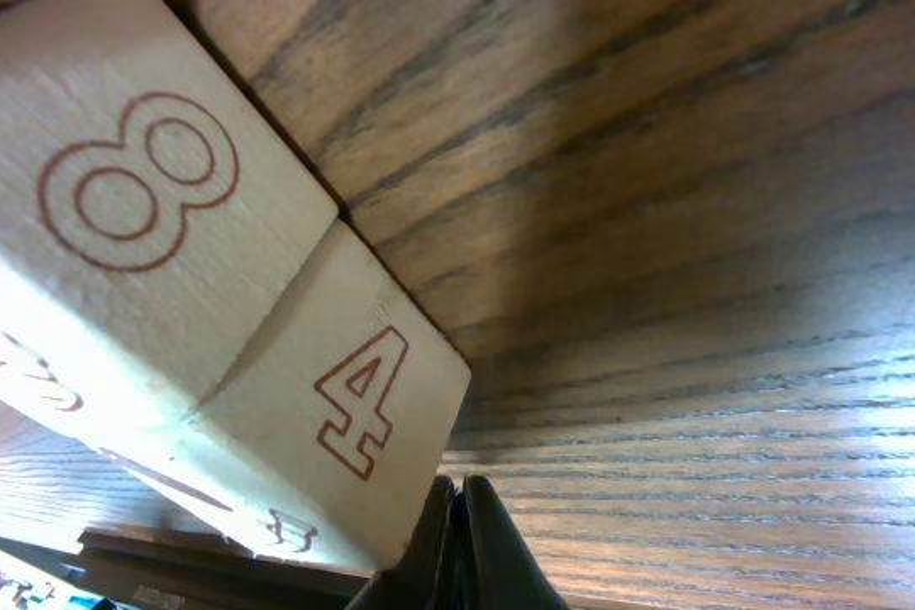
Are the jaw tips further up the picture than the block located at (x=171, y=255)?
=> No.
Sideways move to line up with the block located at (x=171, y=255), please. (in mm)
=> Centering the tool tip on the block located at (x=171, y=255) calls for a sideways translation of 25 millimeters to the left.
